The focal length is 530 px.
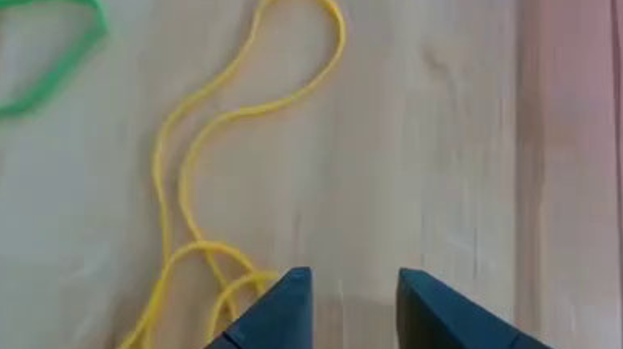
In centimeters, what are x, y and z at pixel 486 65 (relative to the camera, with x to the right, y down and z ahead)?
(6.6, -4.1, 20.1)

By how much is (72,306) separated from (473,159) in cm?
14.2

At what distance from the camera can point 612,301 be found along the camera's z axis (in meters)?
0.19

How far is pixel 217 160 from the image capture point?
6.81 inches

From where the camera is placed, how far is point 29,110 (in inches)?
6.48

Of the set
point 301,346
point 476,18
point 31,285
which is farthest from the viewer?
point 476,18

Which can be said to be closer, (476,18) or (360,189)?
(360,189)

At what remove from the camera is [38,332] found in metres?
0.15

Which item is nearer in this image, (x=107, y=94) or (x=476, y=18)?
(x=107, y=94)

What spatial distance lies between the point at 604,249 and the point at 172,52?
0.561 feet

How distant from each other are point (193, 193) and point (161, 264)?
2.4cm

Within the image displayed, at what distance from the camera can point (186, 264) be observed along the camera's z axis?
164 millimetres

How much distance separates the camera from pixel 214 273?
165mm

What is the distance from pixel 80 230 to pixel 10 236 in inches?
0.77

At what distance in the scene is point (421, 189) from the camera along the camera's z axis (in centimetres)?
18.5

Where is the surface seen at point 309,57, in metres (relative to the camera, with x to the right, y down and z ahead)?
(-0.001, -0.041, 0.187)

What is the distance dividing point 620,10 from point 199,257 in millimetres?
195

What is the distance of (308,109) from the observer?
0.601ft

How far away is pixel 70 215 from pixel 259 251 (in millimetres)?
59

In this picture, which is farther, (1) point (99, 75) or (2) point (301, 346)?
(1) point (99, 75)

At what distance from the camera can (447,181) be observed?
0.616 feet

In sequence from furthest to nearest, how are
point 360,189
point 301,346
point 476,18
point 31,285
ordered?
point 476,18 > point 360,189 > point 31,285 > point 301,346

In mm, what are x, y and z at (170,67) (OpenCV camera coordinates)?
(-46, -35, 177)
